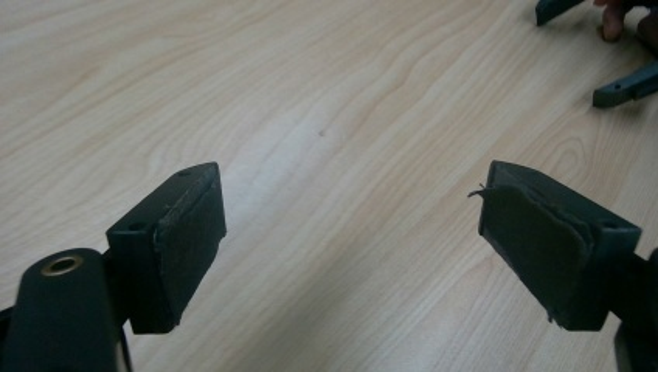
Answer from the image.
lens-to-surface at x=536, y=247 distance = 80 mm
lens-to-surface at x=315, y=92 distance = 214 mm
extra depth of the surface at x=121, y=144 over the surface at x=193, y=216 = 94 mm
z offset the surface at x=131, y=185 from the surface at x=188, y=177 = 76 mm
